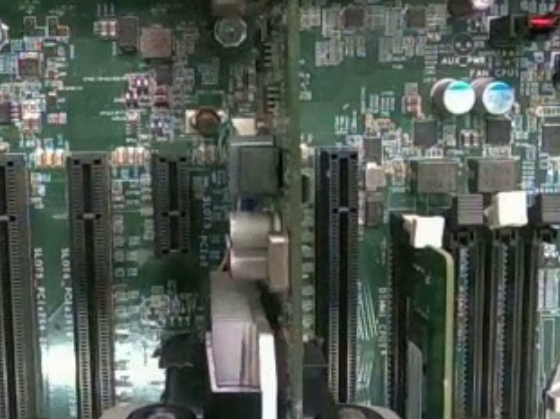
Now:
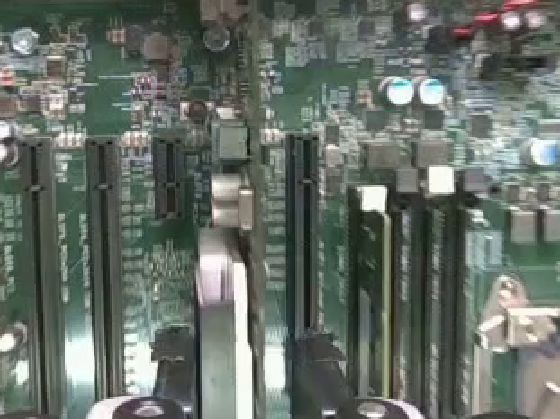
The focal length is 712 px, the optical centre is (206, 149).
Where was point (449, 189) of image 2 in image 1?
[521, 219]
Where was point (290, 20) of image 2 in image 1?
[322, 9]
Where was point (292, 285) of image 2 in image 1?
[323, 334]
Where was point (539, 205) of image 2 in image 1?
out of view
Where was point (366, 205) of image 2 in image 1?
[419, 240]
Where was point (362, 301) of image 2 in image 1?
[412, 356]
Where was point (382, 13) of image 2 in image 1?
[435, 0]
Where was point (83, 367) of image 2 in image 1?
out of view
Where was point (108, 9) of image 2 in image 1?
out of view
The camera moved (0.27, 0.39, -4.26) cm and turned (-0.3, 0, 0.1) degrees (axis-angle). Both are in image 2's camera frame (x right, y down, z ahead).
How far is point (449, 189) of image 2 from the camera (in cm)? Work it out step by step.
In image 1: (521, 219)
Lens distortion: small
With the camera's turn undone = (521, 219) rotated by (0.3, 0, -0.1) degrees = (521, 215)
Disparity in x = 521 - 449 = 72 px
Pixels from centre = 521 - 206 = 315 px
Depth = (focal length * move right - pixels from centre * move ahead) / disparity = (712 * 0.27 - 315 * (-4.26)) / 72 = (192.24 - (-1341.9)) / 72 = 1534.14 / 72 = 21.3 cm
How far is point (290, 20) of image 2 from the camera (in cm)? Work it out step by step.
In image 1: (322, 9)
Lens distortion: small
With the camera's turn undone = (322, 9) rotated by (0.3, 0, -0.1) degrees = (322, 5)
Disparity in x = 322 - 290 = 32 px
Pixels from centre = 322 - 206 = 116 px
Depth = (focal length * move right - pixels from centre * move ahead) / disparity = (712 * 0.27 - 116 * (-4.26)) / 32 = (192.24 - (-494.16)) / 32 = 686.4 / 32 = 21.4 cm
